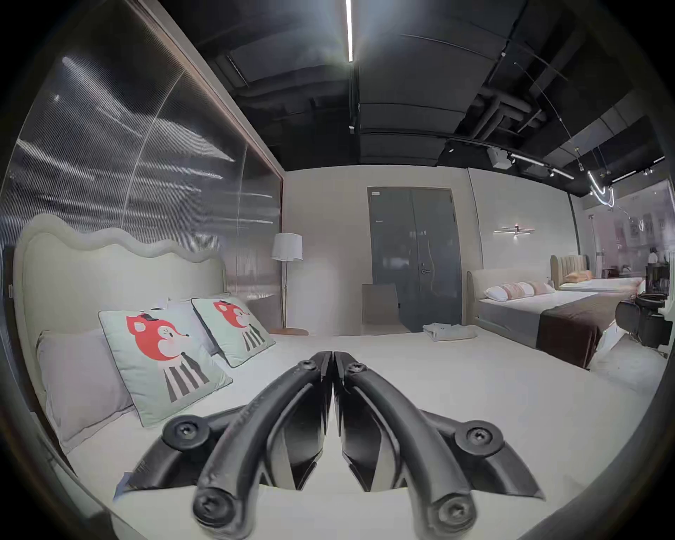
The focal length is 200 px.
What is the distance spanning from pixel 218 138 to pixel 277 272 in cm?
192.1

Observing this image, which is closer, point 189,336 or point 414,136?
point 189,336

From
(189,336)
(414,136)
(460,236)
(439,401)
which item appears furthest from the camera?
(460,236)

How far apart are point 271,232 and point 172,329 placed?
7.497ft

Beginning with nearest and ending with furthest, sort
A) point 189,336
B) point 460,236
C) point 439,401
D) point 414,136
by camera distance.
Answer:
point 439,401 → point 189,336 → point 414,136 → point 460,236

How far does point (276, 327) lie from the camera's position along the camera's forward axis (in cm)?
257.6

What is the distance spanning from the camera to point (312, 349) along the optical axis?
1.090 metres

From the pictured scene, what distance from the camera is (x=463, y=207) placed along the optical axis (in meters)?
2.796

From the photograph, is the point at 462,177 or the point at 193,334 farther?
the point at 462,177

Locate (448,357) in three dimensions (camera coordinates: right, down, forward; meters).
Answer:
(0.527, 0.421, 0.804)

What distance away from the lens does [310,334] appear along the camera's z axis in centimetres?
289.0

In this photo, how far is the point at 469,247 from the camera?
9.074 feet

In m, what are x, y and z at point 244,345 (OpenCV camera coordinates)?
(-0.474, 0.385, 0.900)

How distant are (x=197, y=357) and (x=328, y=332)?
95.91 inches

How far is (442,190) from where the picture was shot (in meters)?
2.843

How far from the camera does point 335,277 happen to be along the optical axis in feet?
9.614

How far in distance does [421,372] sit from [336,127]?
3.805 meters

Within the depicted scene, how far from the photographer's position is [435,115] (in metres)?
1.725

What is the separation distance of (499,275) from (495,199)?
139.9cm

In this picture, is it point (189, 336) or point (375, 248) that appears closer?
point (189, 336)

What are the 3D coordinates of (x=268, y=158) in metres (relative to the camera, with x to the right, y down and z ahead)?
(-0.976, -1.568, 2.429)

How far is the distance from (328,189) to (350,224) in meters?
0.694

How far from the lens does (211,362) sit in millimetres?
604
